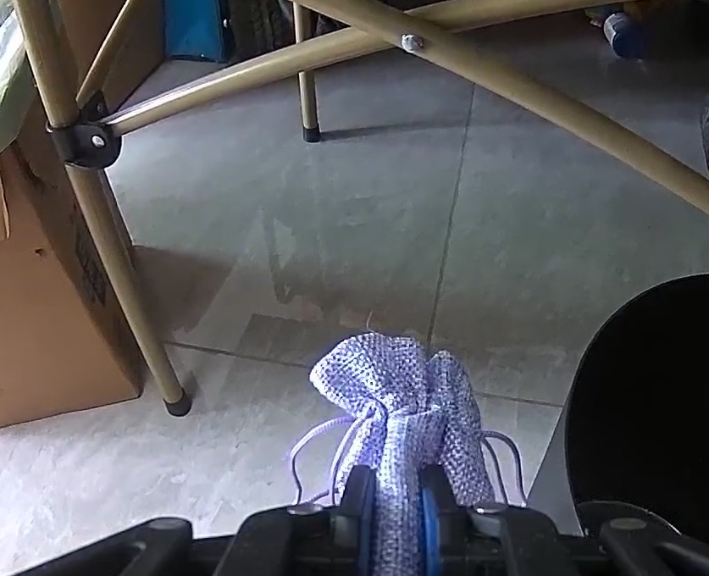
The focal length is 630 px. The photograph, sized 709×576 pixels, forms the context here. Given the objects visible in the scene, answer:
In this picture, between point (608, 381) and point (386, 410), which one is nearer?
point (386, 410)

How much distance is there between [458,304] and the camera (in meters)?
0.647

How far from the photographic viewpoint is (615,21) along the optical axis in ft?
3.192

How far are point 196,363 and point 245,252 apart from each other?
0.506 ft

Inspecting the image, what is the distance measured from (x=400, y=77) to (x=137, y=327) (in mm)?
631

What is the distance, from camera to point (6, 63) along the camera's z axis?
35.5 cm

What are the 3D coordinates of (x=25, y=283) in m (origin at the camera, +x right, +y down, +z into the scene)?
(-0.255, -0.006, 0.442)

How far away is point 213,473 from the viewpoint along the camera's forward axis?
53.6cm

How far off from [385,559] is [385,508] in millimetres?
14

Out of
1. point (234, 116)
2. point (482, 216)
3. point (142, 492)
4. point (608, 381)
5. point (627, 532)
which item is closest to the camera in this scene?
point (627, 532)

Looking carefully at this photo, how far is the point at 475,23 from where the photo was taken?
0.243m

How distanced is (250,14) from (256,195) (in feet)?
1.051

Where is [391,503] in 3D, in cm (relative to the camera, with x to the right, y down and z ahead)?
(0.8, 4.5, 12.8)

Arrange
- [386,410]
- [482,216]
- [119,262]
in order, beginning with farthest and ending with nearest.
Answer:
[482,216]
[119,262]
[386,410]

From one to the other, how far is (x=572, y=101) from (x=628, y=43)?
2.929 ft

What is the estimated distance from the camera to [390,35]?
242mm

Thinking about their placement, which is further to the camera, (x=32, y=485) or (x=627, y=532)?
(x=32, y=485)

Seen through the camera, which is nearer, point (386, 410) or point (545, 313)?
point (386, 410)

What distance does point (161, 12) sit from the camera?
950 millimetres

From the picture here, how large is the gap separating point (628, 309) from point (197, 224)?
56.9cm

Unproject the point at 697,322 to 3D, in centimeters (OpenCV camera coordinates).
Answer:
(18.8, 1.7, 31.0)

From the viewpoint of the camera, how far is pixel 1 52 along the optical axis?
358 millimetres

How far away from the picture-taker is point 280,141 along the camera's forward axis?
2.768ft
